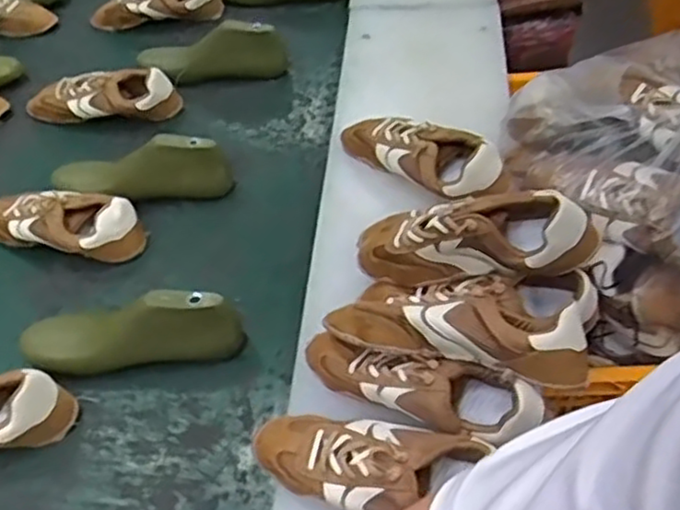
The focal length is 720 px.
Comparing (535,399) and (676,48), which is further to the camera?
(676,48)

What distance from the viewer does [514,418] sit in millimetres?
598

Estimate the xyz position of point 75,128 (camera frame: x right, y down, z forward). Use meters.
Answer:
(-0.402, -0.192, 1.095)

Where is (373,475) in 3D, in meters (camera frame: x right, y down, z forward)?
(0.027, 0.178, 0.584)

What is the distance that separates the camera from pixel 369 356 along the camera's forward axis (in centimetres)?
67.1

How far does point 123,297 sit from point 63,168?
0.226 m

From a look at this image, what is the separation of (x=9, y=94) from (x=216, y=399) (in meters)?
0.744

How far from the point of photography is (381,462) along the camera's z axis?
58.9cm

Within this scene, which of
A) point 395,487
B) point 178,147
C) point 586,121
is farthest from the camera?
point 178,147

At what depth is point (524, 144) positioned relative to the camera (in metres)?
0.895

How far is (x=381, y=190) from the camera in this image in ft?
2.917

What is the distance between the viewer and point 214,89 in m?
1.160

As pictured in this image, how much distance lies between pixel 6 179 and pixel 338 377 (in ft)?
2.069

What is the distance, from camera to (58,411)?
736mm

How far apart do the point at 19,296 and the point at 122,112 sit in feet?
1.111

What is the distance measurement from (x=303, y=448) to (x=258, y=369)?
7.10 inches

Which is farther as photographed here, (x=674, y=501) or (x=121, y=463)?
(x=121, y=463)

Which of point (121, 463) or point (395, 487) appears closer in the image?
point (395, 487)

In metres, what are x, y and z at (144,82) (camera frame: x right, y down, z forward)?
(-0.296, -0.261, 1.092)

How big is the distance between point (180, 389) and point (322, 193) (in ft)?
0.991

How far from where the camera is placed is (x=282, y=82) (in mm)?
1194

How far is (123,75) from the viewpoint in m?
1.076

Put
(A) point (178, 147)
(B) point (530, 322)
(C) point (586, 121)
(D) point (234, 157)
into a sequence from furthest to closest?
(D) point (234, 157) → (A) point (178, 147) → (C) point (586, 121) → (B) point (530, 322)
